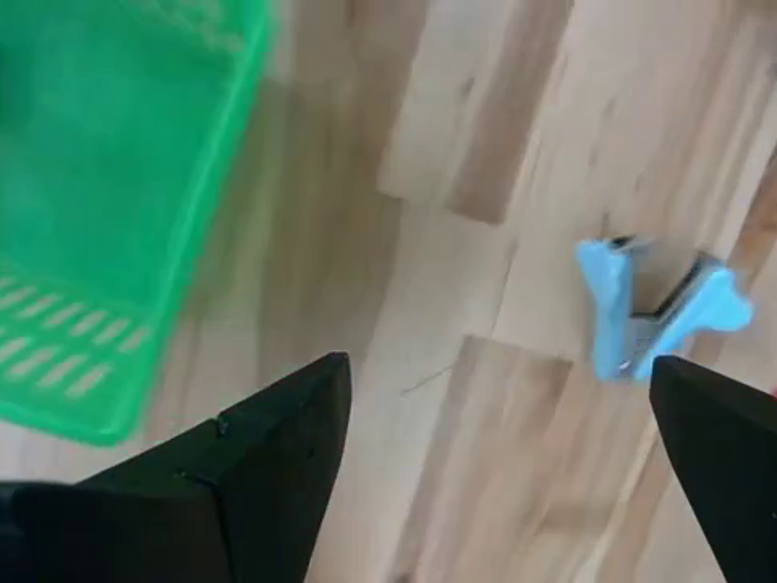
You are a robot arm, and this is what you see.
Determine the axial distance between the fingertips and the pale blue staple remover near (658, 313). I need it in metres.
0.076 m.
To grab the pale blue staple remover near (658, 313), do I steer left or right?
Right.
